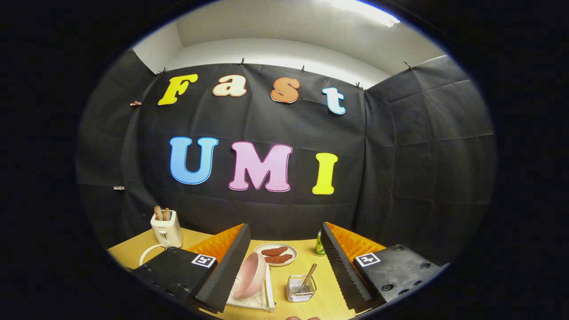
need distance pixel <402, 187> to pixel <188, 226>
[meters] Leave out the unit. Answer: 1.369
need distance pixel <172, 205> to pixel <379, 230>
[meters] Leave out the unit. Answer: 1.368
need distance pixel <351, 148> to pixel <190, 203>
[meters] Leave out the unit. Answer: 1.135
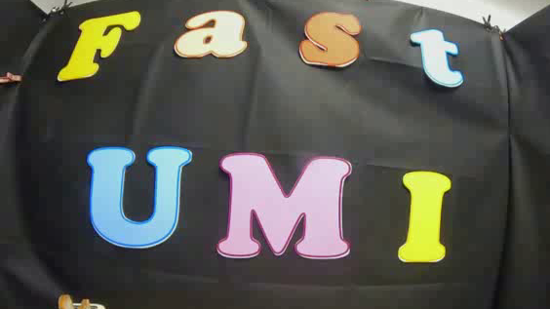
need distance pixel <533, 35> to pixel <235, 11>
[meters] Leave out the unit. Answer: 1.072
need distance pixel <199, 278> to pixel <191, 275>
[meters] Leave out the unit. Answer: 0.023
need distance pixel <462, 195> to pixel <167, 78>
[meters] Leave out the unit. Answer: 0.980
